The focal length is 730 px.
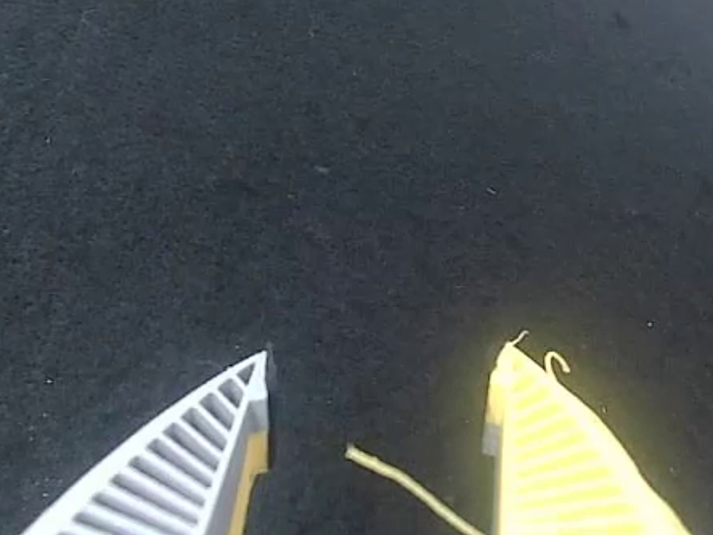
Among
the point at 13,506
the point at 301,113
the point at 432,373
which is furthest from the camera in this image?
the point at 301,113

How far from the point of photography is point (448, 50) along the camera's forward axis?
12.58 inches

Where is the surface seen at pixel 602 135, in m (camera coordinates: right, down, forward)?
(0.104, -0.055, 0.308)

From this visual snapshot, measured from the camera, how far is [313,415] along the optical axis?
209 millimetres

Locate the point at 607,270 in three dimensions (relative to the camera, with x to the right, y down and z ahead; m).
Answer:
(0.091, 0.001, 0.264)

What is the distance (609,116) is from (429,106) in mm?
82

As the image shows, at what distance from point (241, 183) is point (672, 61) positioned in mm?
227

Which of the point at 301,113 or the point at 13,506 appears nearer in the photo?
the point at 13,506

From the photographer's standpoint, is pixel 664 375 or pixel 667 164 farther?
pixel 667 164

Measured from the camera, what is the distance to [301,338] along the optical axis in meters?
0.222

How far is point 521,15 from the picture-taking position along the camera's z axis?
1.142 ft

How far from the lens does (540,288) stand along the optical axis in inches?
9.96

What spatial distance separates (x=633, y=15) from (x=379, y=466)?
279mm

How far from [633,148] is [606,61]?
0.056m

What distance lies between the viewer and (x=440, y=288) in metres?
0.244

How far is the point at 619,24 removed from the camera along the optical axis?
0.361m

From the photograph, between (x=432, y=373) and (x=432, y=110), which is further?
(x=432, y=110)

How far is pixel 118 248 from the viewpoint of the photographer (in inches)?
8.90

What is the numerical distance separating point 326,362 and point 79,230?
0.087 meters

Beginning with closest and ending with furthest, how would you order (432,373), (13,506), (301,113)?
(13,506)
(432,373)
(301,113)

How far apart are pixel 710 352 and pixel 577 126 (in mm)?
109

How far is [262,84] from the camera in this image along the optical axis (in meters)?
0.282

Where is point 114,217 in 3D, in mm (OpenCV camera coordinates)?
(-76, -16, 232)
